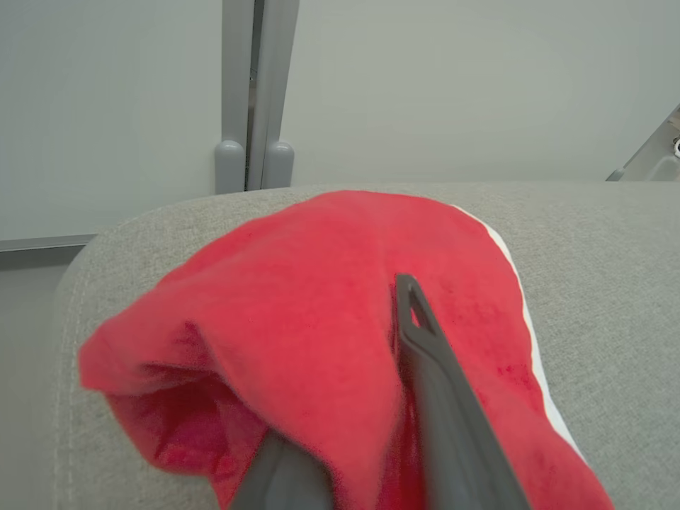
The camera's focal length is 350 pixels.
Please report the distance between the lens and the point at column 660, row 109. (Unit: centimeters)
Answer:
74.5
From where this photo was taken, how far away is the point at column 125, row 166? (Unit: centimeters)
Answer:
46.5
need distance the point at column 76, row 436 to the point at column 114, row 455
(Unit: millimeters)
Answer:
24
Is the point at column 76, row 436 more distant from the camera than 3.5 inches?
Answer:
Yes
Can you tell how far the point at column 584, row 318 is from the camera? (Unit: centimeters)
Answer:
21.4
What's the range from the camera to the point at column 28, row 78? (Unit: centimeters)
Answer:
36.0
